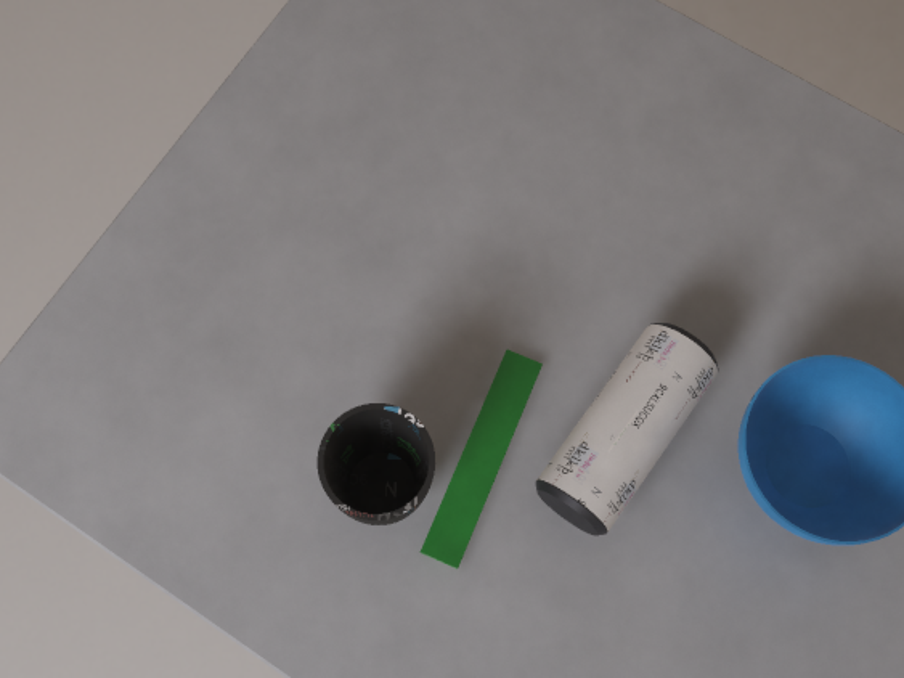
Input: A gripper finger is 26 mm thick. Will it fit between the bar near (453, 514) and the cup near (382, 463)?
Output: No
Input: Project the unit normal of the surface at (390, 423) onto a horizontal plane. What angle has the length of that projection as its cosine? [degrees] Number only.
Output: 5
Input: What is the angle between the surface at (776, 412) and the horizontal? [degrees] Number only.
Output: 51
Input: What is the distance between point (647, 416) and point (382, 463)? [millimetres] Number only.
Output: 171
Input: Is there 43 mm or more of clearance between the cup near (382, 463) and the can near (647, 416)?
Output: Yes
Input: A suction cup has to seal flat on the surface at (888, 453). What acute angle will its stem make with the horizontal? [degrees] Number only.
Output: 32
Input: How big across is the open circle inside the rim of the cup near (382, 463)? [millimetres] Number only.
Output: 61
